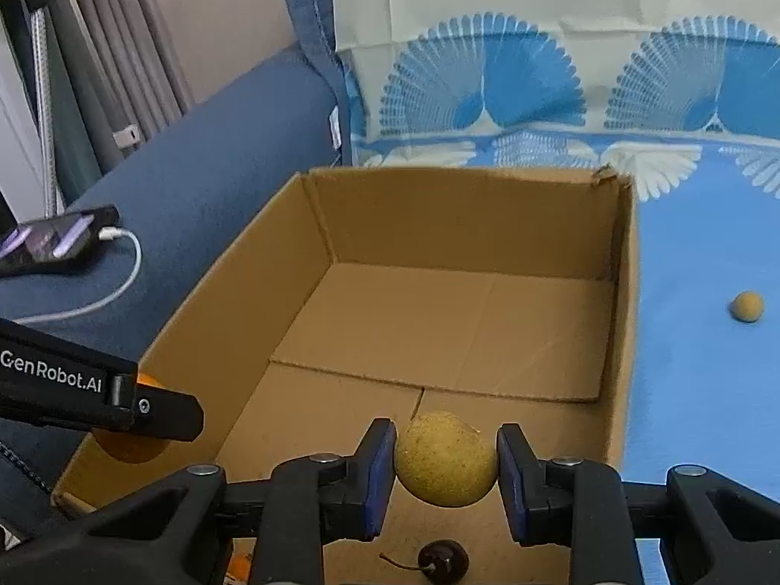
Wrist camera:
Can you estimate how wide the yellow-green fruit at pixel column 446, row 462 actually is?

2.4 cm

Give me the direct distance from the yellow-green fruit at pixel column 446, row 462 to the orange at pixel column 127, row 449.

14.1 cm

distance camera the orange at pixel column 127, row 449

18.7 cm

